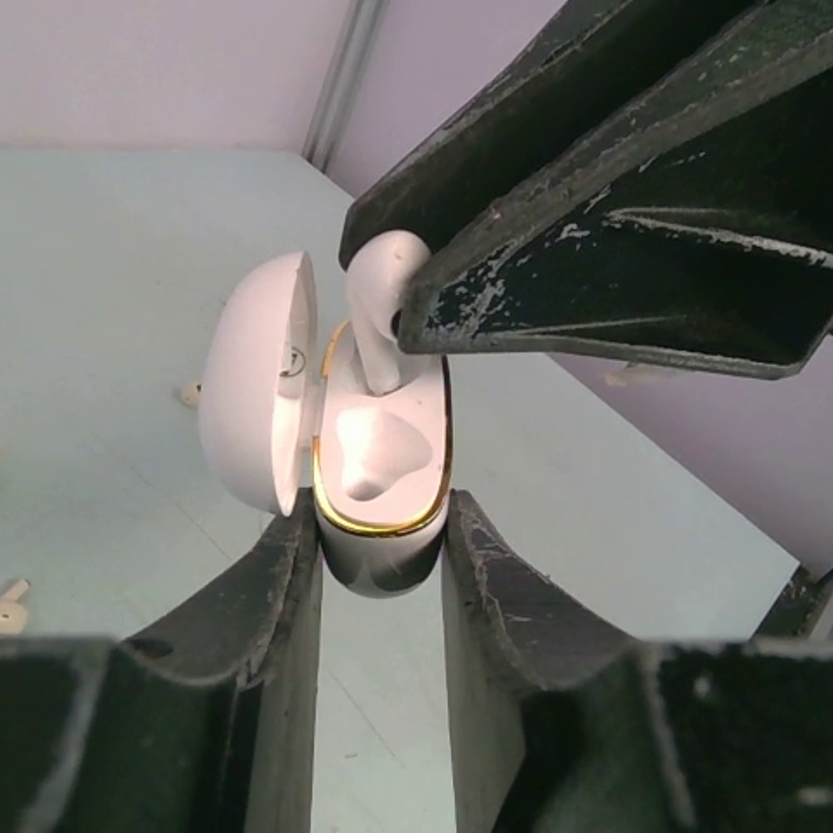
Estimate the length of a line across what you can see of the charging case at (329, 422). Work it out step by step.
Actual size ≈ 4.6 cm
Edge pixels: (213, 335), (446, 510)
Size in the image = sqrt((446 - 213)^2 + (510 - 335)^2) = 291 px
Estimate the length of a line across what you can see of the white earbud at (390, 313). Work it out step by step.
Actual size ≈ 2.7 cm
Edge pixels: (386, 233), (394, 389)
Size in the image = sqrt((394 - 386)^2 + (389 - 233)^2) = 156 px
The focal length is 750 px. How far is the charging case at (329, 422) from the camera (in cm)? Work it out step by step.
Depth = focal length * actual size / size in the image = 750 * 4.6 / 291 = 11.9 cm
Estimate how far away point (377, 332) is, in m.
0.129
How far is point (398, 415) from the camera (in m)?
0.127
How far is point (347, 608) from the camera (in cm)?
42.0
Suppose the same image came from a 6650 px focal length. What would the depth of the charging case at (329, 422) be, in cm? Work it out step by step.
Depth = focal length * actual size / size in the image = 6650 * 4.6 / 291 = 105.1 cm
